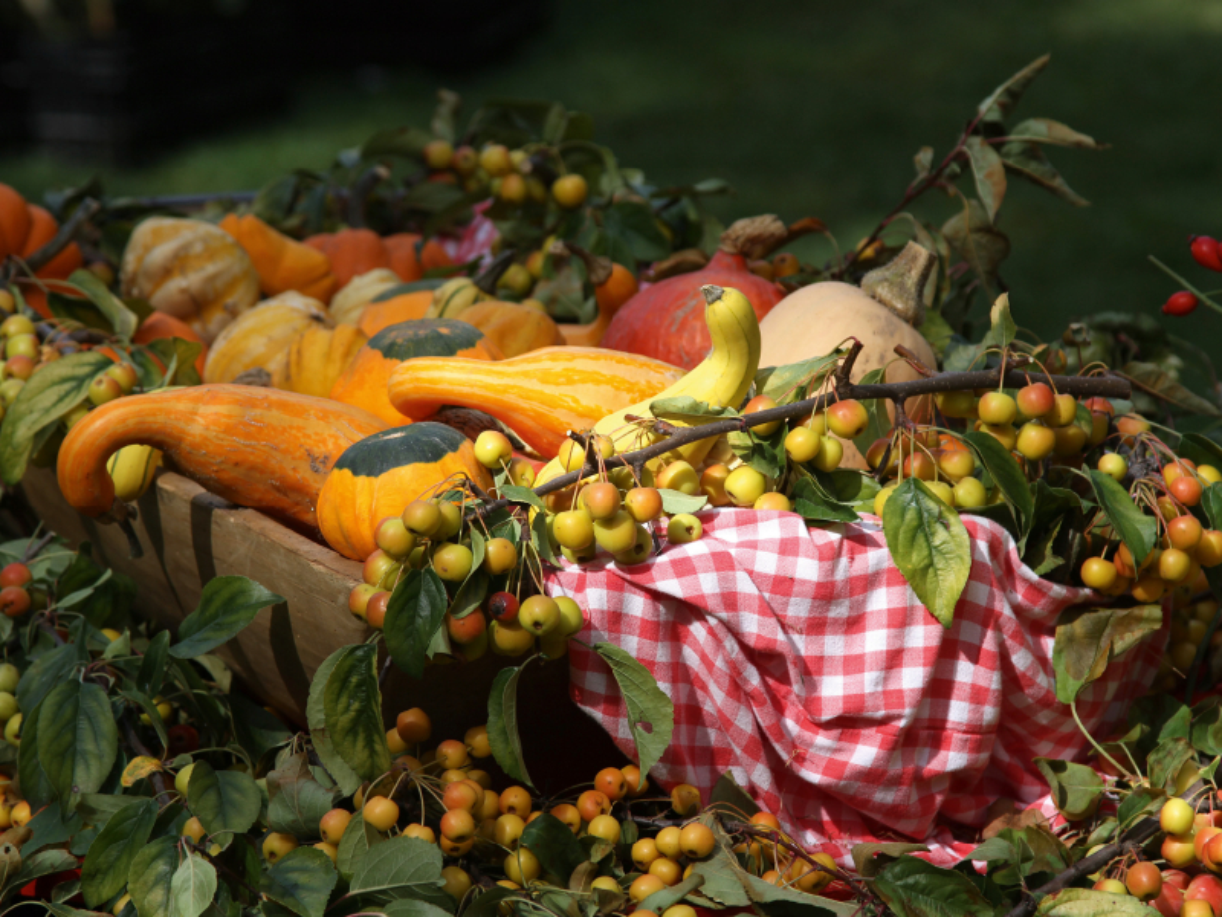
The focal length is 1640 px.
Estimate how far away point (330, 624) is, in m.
0.969
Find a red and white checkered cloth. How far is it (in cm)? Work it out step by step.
Position in the image: (845, 674)
Edge pixels: (552, 592), (1120, 720)
Size in pixels = √((1120 − 552)² + (720 − 592)²) = 582 px
Real size ≈ 34.4 cm
Depth = focal length × real size ÷ size in pixels = 1640 × 34.4 ÷ 582 = 96.9 cm
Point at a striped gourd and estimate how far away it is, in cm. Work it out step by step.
Position in the image: (535, 387)
Edge pixels: (388, 393), (682, 375)
Size in pixels = √((682 − 388)² + (393 − 375)²) = 295 px
Real size ≈ 19.3 cm
Depth = focal length × real size ÷ size in pixels = 1640 × 19.3 ÷ 295 = 107.3 cm
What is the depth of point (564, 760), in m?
1.051
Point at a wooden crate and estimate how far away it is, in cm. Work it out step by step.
Position in the image: (306, 615)
Edge pixels: (26, 482), (617, 761)
Size in pixels = √((617 − 26)² + (761 − 482)²) = 654 px
Real size ≈ 41.4 cm
Depth = focal length × real size ÷ size in pixels = 1640 × 41.4 ÷ 654 = 103.8 cm
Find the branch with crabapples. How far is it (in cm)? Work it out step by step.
Position in the image: (817, 404)
Edge pixels: (478, 509), (1125, 381)
Size in pixels = √((1125 − 478)² + (509 − 381)²) = 660 px
Real size ≈ 38.9 cm
Depth = focal length × real size ÷ size in pixels = 1640 × 38.9 ÷ 660 = 96.7 cm
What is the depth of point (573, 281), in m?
1.413
